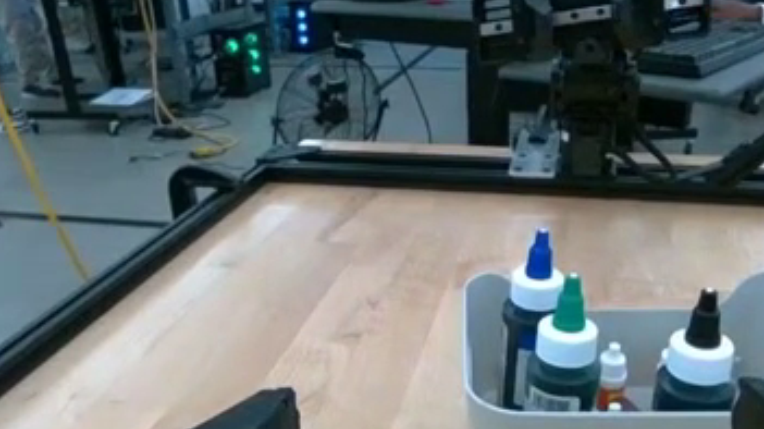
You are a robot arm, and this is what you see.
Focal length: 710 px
Q: With x increasing rightward, is the step dx from the image centre to the blue-labelled bottle at 697,388 positive?
A: Yes.
Q: Turning the photo upside down by flipping it top to bottom, on which side would the blue-labelled bottle at 697,388 appear, left or right?
A: Right.
